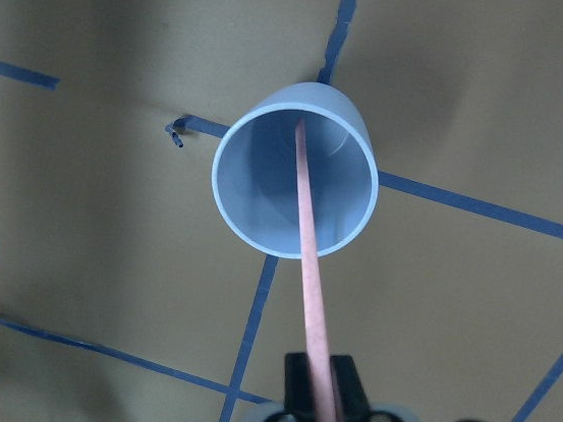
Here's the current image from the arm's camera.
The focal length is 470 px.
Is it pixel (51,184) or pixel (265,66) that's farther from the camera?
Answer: pixel (51,184)
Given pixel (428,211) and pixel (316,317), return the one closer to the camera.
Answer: pixel (316,317)
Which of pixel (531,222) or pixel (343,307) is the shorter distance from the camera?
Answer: pixel (531,222)
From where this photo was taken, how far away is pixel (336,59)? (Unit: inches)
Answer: 11.4
